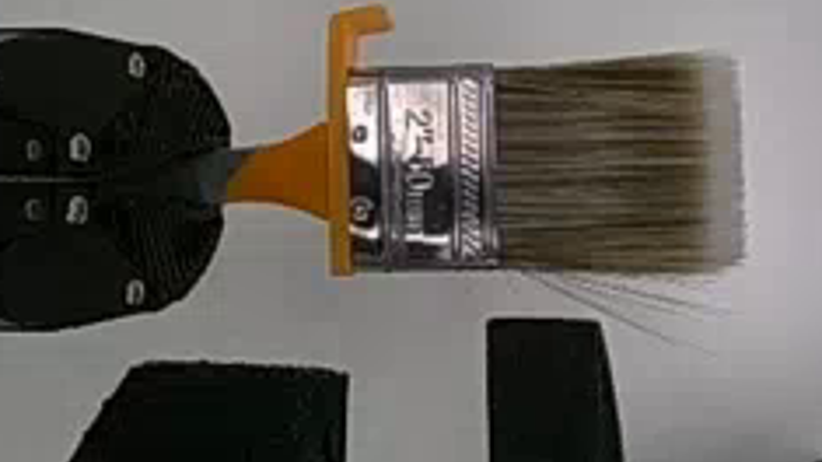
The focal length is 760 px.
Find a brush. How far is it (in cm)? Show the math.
Position in the image: (550, 169)
Opposite edges: (285, 141), (739, 141)
Size in pixels = 739 - 285 = 454 px
True size ≈ 10.9 cm
Distance from the camera = focal length * true size / size in pixels = 760 * 10.9 / 454 = 18.2 cm
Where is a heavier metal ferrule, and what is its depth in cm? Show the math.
Position in the image: (421, 110)
Opposite edges: (420, 68), (425, 267)
Size in pixels = sqrt((425 - 420)^2 + (267 - 68)^2) = 199 px
True size ≈ 4.8 cm
Distance from the camera = focal length * true size / size in pixels = 760 * 4.8 / 199 = 18.3 cm
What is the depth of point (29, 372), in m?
0.295
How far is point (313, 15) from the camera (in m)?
0.301
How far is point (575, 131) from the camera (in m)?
0.180
